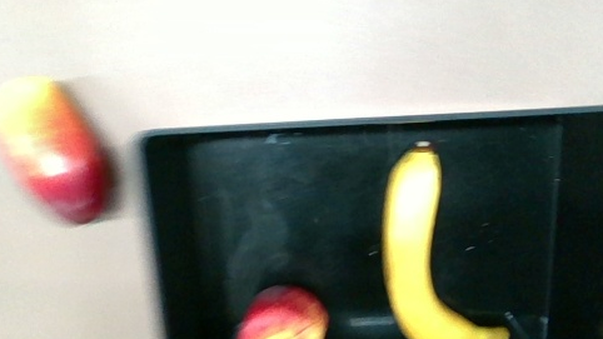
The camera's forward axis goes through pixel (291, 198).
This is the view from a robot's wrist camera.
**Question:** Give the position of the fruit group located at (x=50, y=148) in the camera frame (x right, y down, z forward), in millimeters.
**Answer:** (-181, -37, 362)

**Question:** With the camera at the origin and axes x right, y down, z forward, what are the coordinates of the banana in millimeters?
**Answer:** (113, 103, 394)

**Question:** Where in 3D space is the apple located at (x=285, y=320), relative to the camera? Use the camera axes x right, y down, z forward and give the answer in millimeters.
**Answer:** (-4, 95, 374)

